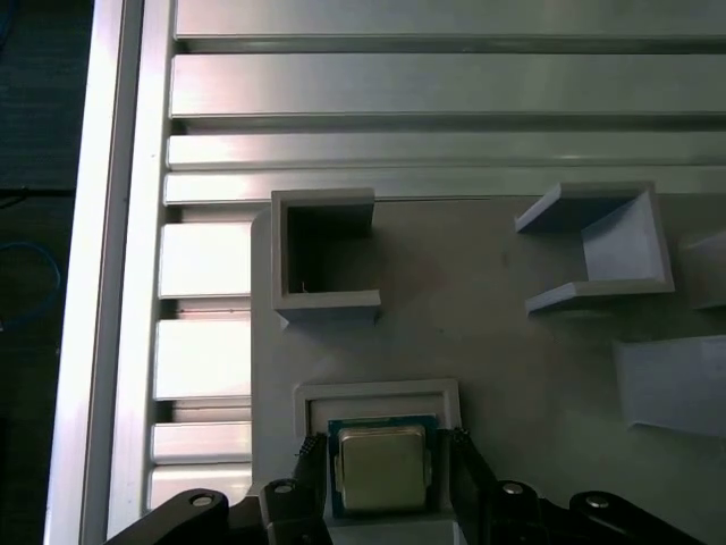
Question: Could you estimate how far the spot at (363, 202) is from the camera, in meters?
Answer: 0.147 m

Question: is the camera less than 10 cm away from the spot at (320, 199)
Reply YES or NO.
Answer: NO

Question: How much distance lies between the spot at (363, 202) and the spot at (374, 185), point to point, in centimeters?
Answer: 4.6 cm

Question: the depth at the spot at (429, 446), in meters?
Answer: 0.156 m

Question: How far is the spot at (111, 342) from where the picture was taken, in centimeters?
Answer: 17.6 cm

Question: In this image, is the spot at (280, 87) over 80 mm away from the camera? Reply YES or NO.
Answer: YES

